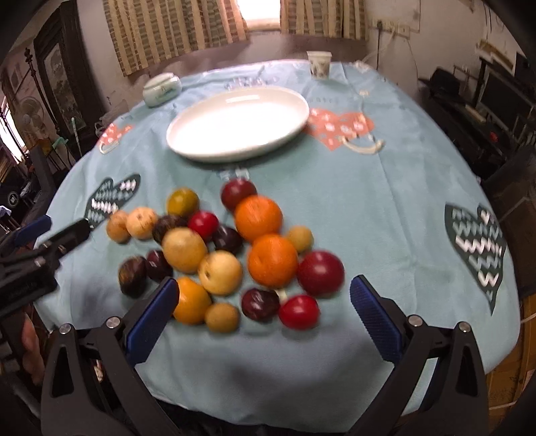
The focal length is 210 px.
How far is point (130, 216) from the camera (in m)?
0.218
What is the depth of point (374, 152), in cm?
27.2
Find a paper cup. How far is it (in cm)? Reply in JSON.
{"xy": [319, 59], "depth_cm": 43.2}
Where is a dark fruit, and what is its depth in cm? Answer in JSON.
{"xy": [259, 305], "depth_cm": 15.1}
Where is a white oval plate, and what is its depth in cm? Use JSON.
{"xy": [244, 123], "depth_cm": 34.8}
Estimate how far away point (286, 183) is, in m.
0.254
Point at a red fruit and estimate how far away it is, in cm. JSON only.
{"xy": [321, 271], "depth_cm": 15.1}
